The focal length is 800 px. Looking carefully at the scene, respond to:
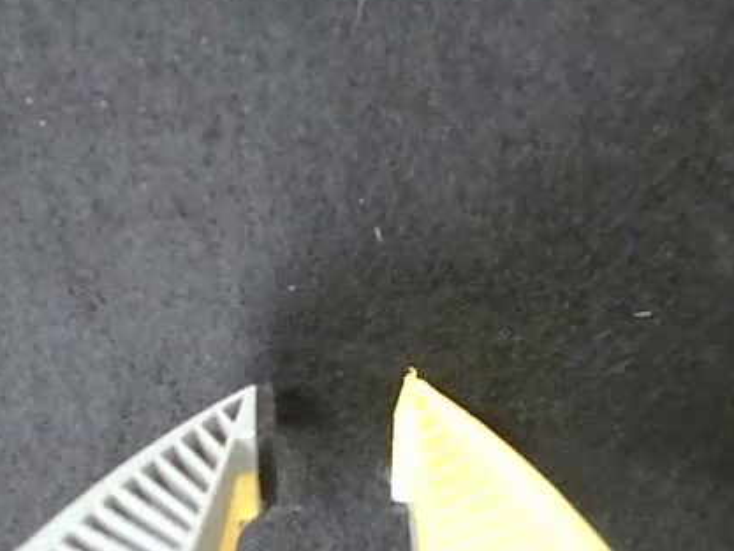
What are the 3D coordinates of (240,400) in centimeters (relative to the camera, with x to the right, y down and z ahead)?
(-1.8, 1.8, 11.2)

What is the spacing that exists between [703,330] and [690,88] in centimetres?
3.3

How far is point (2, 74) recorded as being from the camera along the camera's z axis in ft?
0.375

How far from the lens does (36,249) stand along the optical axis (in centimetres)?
12.1

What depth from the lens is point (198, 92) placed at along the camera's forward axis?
0.112 metres

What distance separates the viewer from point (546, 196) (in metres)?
0.113

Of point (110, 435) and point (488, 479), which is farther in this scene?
point (110, 435)

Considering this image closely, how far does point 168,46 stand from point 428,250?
0.047 m

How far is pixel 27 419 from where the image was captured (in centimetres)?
12.8

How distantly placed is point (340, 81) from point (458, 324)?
39mm

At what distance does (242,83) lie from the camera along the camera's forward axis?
4.40 inches

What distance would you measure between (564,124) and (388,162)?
24 mm

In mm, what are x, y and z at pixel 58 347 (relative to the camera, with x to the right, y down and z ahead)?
(-49, 11, 125)

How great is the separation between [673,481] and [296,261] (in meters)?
0.065

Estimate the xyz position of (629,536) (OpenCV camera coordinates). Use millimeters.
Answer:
(40, 40, 125)

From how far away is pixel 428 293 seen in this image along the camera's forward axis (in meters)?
0.117

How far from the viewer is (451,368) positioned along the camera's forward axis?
120 millimetres

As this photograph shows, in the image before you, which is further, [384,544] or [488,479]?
[384,544]

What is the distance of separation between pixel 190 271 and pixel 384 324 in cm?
3.0

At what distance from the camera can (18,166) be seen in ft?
0.386
